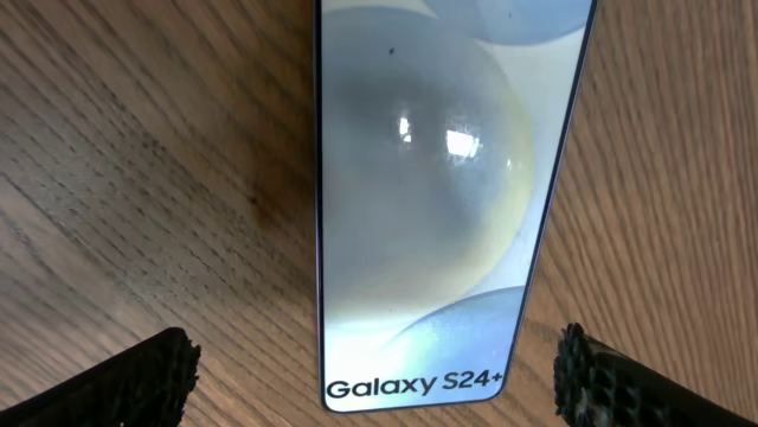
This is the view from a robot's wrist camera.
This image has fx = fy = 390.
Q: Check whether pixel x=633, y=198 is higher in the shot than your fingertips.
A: yes
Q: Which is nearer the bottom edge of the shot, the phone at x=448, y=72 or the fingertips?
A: the fingertips
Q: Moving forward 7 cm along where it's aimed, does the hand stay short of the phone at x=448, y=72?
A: no
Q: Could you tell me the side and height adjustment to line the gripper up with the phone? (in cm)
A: right by 1.9 cm, then up by 6.1 cm
